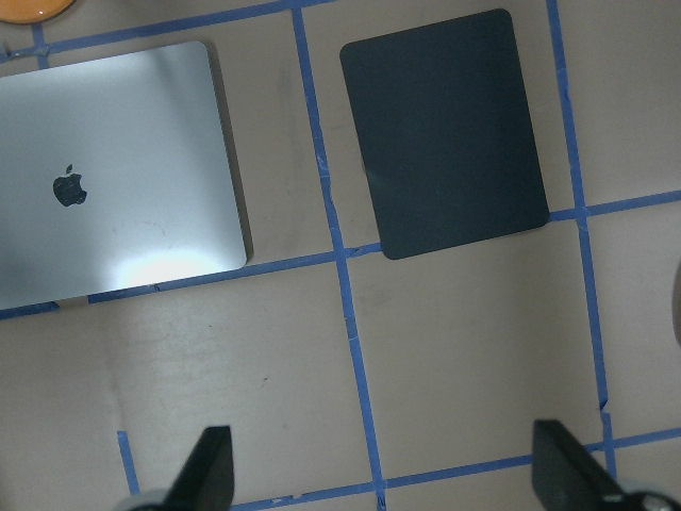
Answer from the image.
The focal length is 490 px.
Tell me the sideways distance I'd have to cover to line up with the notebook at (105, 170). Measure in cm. left: 23.8
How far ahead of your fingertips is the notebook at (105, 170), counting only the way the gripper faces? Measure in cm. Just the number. 32.2
